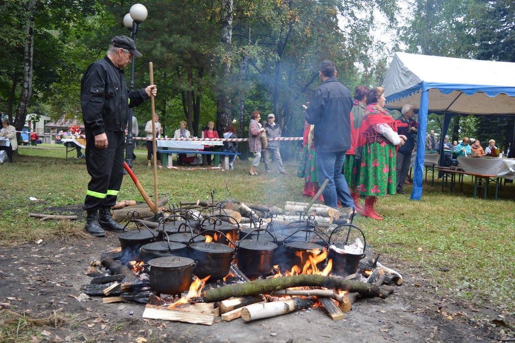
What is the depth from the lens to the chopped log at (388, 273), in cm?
351.0
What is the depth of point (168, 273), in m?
2.78
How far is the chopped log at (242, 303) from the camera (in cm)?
271.7
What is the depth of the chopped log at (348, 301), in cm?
286.7
